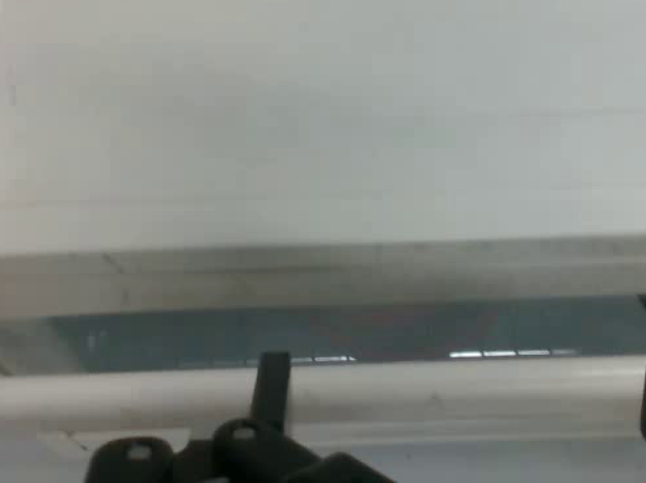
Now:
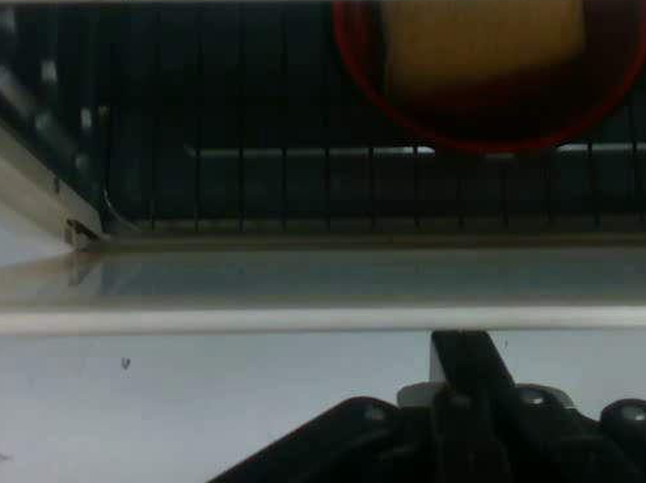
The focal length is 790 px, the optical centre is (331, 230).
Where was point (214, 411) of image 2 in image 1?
out of view
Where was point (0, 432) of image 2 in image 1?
out of view
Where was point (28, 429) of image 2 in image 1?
out of view
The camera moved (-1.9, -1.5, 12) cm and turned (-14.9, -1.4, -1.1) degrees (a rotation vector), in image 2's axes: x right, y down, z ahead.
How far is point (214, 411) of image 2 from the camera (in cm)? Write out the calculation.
Match in image 1: out of view, so can't triangulate
Depth by eye ≈ 43.8 cm
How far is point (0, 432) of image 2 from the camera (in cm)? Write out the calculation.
Match in image 1: out of view, so can't triangulate
Depth by eye ≈ 43.8 cm
